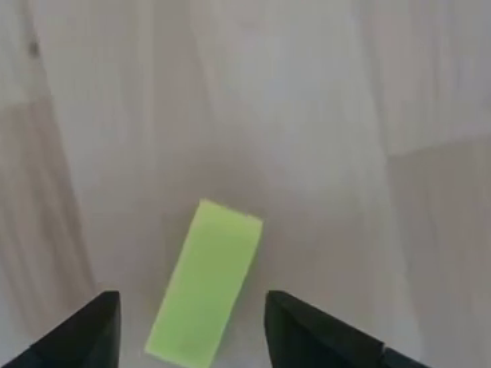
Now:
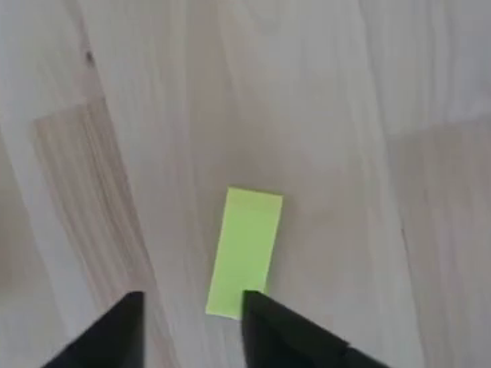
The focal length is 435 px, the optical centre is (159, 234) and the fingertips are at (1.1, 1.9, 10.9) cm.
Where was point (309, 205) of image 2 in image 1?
[294, 232]
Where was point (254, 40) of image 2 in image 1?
[232, 39]
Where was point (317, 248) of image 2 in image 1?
[302, 286]
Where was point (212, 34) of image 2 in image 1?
[183, 29]
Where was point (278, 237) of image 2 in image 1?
[252, 271]
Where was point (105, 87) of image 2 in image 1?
[51, 87]
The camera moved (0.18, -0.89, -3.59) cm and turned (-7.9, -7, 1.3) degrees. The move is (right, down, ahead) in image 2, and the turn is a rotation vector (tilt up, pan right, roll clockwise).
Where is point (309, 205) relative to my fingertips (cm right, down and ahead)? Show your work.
Match in image 1: (294, 232)
Lens distortion: small
With the camera's turn undone = (294, 232) rotated by (7.9, 7, -1.3) degrees = (356, 166)
Disparity in x = 356 - 309 = 47 px
Pixels from centre = 356 - 159 = 197 px
Depth = (focal length * move right - pixels from centre * move ahead) / disparity = (435 * 0.18 - 197 * (-3.59)) / 47 = (78.3 - (-707.23)) / 47 = 785.53 / 47 = 16.7 cm
Right of the camera = (x - centre x) * depth / focal length = (309 - 159) * 16.7 / 435 = 5.8 cm
Down from the camera = (y - centre y) * depth / focal length = (205 - 234) * 16.7 / 435 = -1.1 cm
Offset = (right, down, depth) - fingertips = (5.8, -1.1, 16.7) - (1.1, 1.9, 10.9) = (4.7, -3.0, 5.8) cm
Between the fingers? no
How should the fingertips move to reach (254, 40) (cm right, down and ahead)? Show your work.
Match in image 1: (232, 39)
Lens distortion: small
With the camera's turn undone = (232, 39) rotated by (7.9, 7, -1.3) degrees = (291, -48)
Disparity in y = -48 - 40 = -88 px
Pixels from centre = -48 - 234 = -282 px
Depth = (focal length * move down - pixels from centre * move ahead) / disparity = (435 * (-0.89) - (-282) * (-3.59)) / (-88) = (-387.15 - 1012.38) / (-88) = -1399.53 / (-88) = 15.9 cm
Right of the camera = (x - centre x) * depth / focal length = (254 - 159) * 15.9 / 435 = 3.5 cm
Down from the camera = (y - centre y) * depth / focal length = (40 - 234) * 15.9 / 435 = -7.1 cm
Offset = (right, down, depth) - fingertips = (3.5, -7.1, 15.9) - (1.1, 1.9, 10.9) = (2.4, -9.0, 5.0) cm
Between the fingers? no
